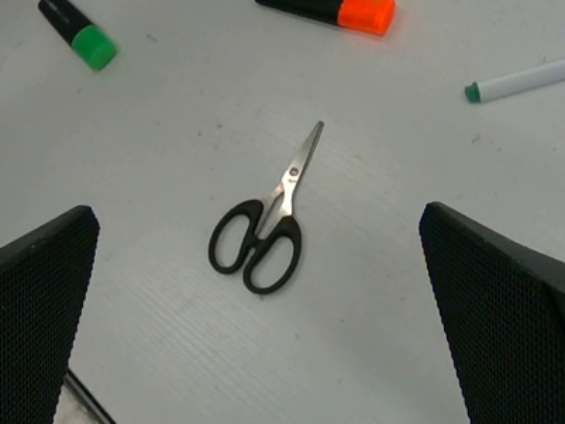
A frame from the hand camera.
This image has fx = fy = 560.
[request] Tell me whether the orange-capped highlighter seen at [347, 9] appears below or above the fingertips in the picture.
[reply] above
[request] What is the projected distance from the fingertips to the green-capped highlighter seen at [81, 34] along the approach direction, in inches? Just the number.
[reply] 10.7
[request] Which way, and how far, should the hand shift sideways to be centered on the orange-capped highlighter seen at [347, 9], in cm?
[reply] 5.8 right
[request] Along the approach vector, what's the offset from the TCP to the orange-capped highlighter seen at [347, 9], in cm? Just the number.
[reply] 22.7
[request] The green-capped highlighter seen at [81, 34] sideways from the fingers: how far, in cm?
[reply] 14.7 left
